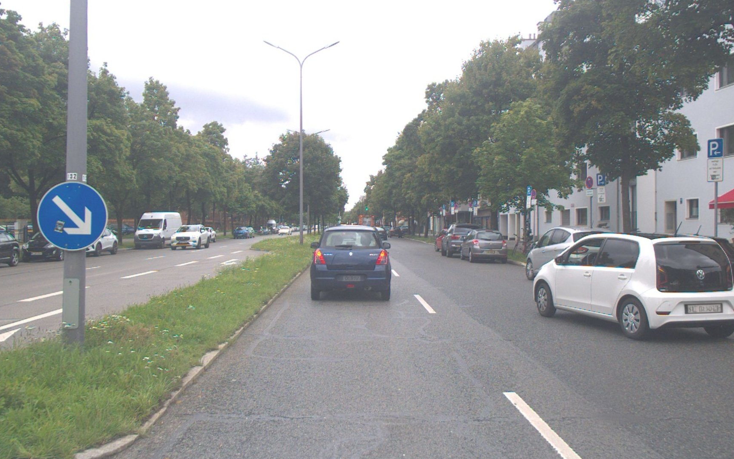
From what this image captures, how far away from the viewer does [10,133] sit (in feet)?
94.5

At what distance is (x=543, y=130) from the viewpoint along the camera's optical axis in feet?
111

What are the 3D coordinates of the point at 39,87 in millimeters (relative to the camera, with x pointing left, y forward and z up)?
(14866, 30994, 6128)

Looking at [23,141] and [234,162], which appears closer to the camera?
[23,141]

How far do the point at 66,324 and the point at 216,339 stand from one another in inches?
137

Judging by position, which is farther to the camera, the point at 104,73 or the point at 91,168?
the point at 104,73

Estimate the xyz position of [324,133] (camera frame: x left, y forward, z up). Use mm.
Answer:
(4120, 66137, 8787)

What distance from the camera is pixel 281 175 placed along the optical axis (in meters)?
56.6

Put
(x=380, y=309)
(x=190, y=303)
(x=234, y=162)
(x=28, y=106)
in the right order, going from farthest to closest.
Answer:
(x=234, y=162) → (x=28, y=106) → (x=380, y=309) → (x=190, y=303)

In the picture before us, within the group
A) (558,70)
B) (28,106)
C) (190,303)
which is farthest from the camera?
(28,106)

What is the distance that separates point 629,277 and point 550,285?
214 centimetres

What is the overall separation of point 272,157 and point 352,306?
155ft

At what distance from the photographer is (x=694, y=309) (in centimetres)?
926

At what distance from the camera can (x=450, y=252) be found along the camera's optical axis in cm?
3633

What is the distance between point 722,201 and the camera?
86.0 feet

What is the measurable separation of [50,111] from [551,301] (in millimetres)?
28312

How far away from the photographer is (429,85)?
182ft

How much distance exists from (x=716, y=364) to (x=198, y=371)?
19.6 feet

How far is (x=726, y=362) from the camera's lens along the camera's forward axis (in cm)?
838

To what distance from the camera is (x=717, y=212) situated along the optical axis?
1208 inches

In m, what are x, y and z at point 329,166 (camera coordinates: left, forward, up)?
(3.08, 56.26, 4.89)

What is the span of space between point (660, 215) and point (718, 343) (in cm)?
2827
